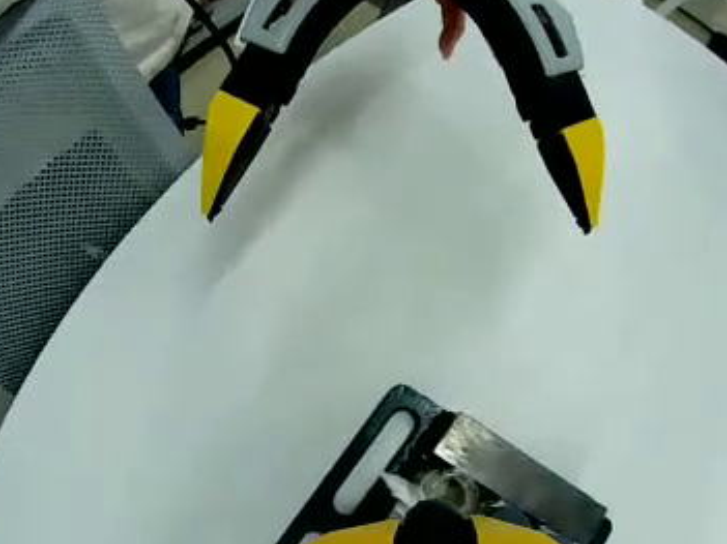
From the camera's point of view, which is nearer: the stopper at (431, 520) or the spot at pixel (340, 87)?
stopper at (431, 520)

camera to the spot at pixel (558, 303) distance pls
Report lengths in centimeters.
22.4

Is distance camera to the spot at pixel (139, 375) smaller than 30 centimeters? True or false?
true

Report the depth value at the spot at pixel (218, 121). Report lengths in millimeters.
157

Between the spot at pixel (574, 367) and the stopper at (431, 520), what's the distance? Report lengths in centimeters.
13.9

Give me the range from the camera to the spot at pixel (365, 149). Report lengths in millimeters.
265

